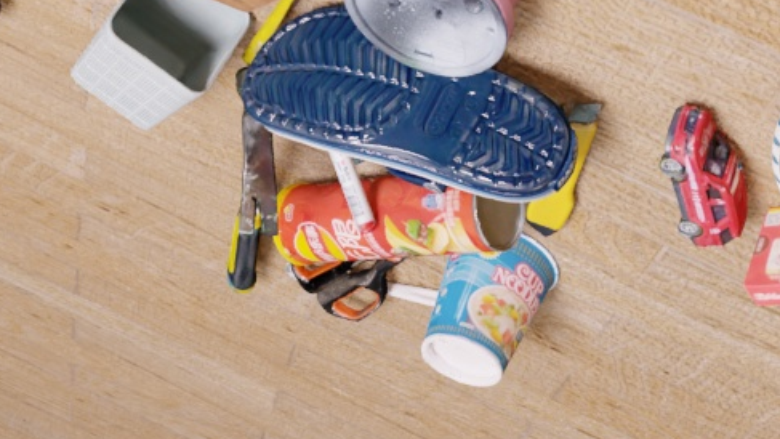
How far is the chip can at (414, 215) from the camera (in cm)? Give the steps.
Edge pixels: (278, 227), (523, 206)
Actual size across the line of sight ~ 20.1 cm
Apparent size = sqrt((523 - 278)**2 + (227 - 206)**2) = 246 px
Focal length ~ 1470 px
Depth = focal length * actual size / apparent size = 1470 * 20.1 / 246 = 120.1 cm
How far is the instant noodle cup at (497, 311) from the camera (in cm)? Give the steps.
Edge pixels: (524, 234), (441, 375)
Actual size across the line of sight ~ 13.6 cm
Apparent size = sqrt((524 - 441)**2 + (375 - 234)**2) = 164 px
Depth = focal length * actual size / apparent size = 1470 * 13.6 / 164 = 121.9 cm
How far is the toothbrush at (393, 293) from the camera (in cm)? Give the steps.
Edge pixels: (288, 274), (438, 298)
Actual size across the line of sight ~ 14.0 cm
Apparent size = sqrt((438 - 288)**2 + (298 - 274)**2) = 152 px
Depth = focal length * actual size / apparent size = 1470 * 14.0 / 152 = 135.4 cm
